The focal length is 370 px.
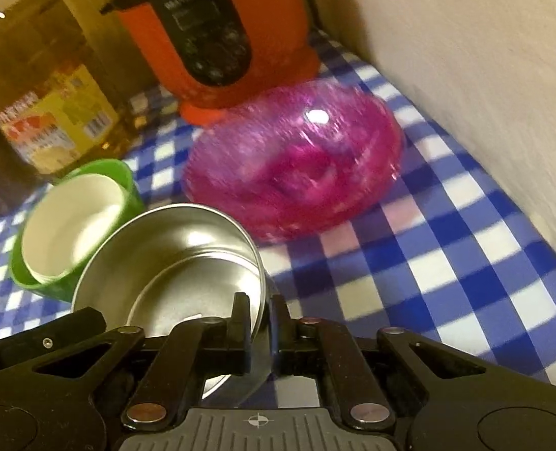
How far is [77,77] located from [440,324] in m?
0.463

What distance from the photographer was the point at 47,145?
413 mm

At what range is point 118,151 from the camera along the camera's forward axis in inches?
18.96

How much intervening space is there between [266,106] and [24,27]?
0.308m

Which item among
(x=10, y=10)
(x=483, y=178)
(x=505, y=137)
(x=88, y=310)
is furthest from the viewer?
(x=10, y=10)

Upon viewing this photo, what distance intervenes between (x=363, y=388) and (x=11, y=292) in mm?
472

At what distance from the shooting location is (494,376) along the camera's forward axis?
0.065 m

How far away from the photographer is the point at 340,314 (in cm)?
25.1

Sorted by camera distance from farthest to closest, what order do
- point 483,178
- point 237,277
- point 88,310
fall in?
1. point 483,178
2. point 237,277
3. point 88,310

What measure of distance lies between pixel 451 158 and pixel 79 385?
1.042 feet

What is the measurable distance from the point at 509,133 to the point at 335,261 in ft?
0.542

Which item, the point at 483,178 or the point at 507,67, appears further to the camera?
the point at 483,178

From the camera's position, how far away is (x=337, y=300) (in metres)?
0.258

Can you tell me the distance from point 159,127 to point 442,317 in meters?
0.437

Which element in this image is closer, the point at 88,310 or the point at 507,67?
the point at 88,310

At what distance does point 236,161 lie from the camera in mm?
354

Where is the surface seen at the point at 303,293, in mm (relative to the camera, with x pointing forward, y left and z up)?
(271, -19, -49)

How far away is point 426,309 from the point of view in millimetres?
232

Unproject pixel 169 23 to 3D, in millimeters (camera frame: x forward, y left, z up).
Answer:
(332, 107, 203)

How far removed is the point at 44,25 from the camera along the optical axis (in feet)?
1.136

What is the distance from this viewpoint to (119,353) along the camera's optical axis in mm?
77

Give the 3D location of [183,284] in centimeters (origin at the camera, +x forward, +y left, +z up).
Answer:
(19.7, 5.0, -3.2)

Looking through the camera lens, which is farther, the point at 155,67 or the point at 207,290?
the point at 155,67
